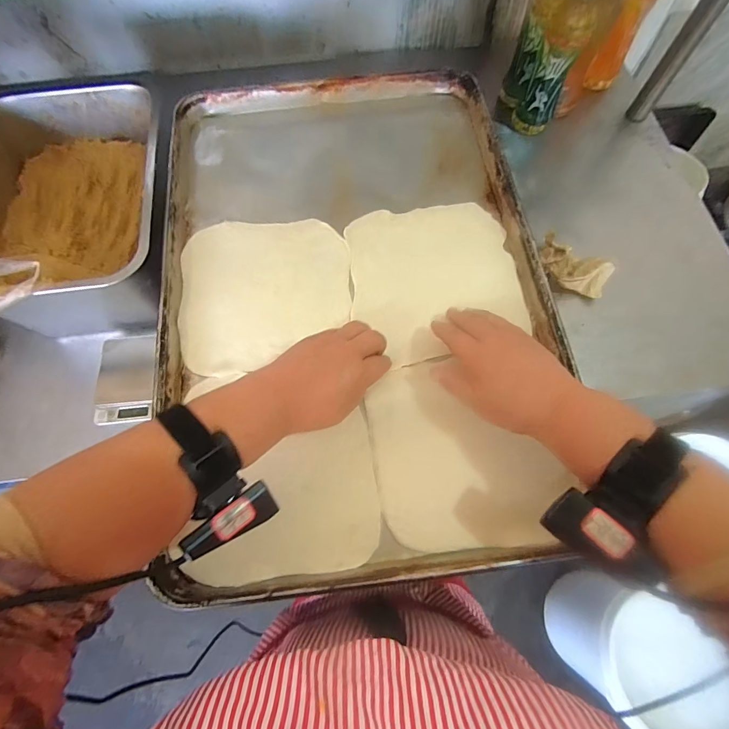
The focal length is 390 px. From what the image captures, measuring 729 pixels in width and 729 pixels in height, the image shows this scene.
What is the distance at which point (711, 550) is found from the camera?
0.745 feet

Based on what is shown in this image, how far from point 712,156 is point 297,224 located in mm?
1464

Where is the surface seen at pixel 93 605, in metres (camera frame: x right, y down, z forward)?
(-0.159, 0.141, 0.228)

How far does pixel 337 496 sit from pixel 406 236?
30.1 cm

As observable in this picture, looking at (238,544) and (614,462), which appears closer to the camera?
(614,462)

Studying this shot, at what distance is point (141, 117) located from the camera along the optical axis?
2.013 feet

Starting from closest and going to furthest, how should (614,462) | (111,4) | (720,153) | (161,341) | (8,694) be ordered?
1. (8,694)
2. (614,462)
3. (161,341)
4. (111,4)
5. (720,153)

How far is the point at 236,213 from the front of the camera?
0.477 m

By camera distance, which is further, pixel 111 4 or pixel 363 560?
pixel 111 4

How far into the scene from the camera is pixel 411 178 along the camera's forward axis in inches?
18.57

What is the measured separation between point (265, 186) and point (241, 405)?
33.7cm

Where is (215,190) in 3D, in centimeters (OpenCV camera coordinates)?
(-18.6, -21.7, 48.6)

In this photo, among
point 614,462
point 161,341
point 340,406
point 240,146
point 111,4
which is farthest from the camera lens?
point 111,4

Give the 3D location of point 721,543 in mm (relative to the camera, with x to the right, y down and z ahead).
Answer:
(207, 104, 225)

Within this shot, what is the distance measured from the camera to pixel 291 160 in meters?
0.522

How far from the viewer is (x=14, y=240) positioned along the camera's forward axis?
54.8 centimetres

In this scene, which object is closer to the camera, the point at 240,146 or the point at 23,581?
the point at 23,581

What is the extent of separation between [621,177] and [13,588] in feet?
3.336

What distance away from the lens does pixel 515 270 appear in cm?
44.2

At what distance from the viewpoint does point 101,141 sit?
25.05 inches

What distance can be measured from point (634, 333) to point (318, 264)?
0.471 m

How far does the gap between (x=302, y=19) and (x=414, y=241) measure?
0.653 m

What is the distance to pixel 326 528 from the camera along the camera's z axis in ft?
1.154
